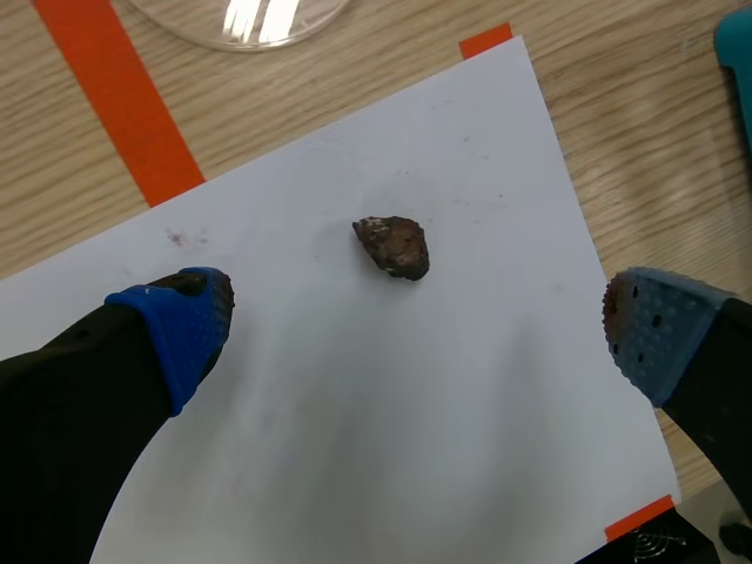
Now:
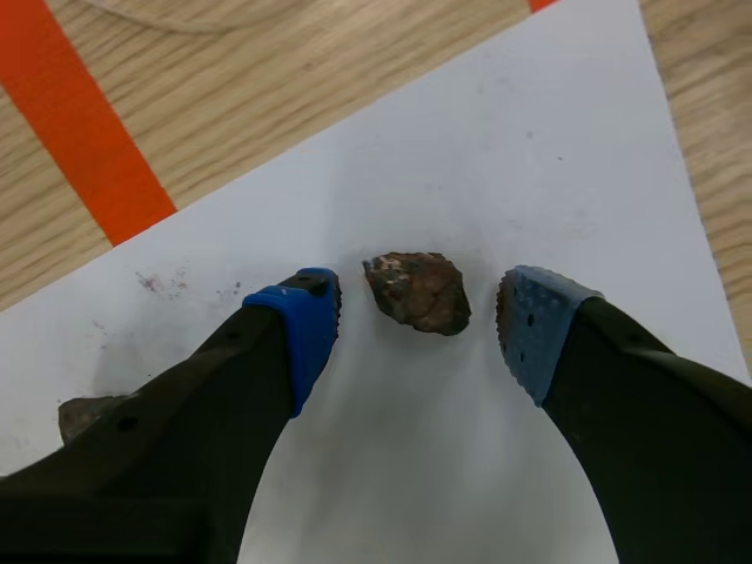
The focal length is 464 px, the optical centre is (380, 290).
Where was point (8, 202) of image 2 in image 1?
[65, 169]
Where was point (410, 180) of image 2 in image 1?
[383, 166]
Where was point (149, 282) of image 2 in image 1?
[177, 237]
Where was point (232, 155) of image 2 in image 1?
[253, 141]
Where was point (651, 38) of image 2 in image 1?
[539, 81]
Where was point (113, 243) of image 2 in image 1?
[150, 205]
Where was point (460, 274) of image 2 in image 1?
[422, 230]
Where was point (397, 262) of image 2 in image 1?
[379, 220]
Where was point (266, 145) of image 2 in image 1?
[279, 135]
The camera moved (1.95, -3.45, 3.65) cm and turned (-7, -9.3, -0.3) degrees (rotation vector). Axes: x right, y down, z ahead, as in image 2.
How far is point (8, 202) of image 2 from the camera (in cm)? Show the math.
In image 1: (65, 169)
Lens distortion: small
With the camera's turn undone = (65, 169) rotated by (7, 9.3, 0.3) degrees = (156, 119)
Parallax in x = 156 - 8 = 148 px
Pixels from centre = 156 - 380 = -224 px
Depth = (focal length · move right - pixels from centre · move ahead) / parallax = (464 · 1.95 - (-224) · 3.65) / 148 = (904.8 - (-817.6)) / 148 = 1722.4 / 148 = 11.6 cm
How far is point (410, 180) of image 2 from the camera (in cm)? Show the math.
In image 1: (383, 166)
Lens distortion: small
With the camera's turn undone = (383, 166) rotated by (7, 9.3, 0.3) degrees = (462, 101)
Parallax in y = 101 - 180 = -79 px
Pixels from centre = 101 - 290 = -189 px
Depth = (focal length · move down - pixels from centre · move ahead) / parallax = (464 · (-3.45) - (-189) · 3.65) / (-79) = (-1600.8 - (-689.85)) / (-79) = -910.95 / (-79) = 11.5 cm
